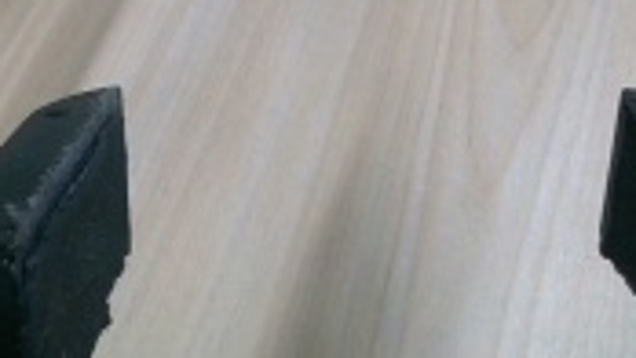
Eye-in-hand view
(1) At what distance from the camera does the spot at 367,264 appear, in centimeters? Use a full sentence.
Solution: The distance between the lens and the spot at 367,264 is 16.8 centimeters.
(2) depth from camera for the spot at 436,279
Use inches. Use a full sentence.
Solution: In this image, the depth of the spot at 436,279 is roughly 6.6 inches.
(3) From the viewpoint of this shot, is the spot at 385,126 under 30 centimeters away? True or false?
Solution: true
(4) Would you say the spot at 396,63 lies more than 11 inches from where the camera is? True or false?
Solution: false
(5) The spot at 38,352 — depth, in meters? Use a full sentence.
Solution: The distance between the lens and the spot at 38,352 is 0.072 meters.
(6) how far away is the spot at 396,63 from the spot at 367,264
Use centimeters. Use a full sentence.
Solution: The straight-line distance between the spot at 367,264 and the spot at 396,63 is 5.0 centimeters.
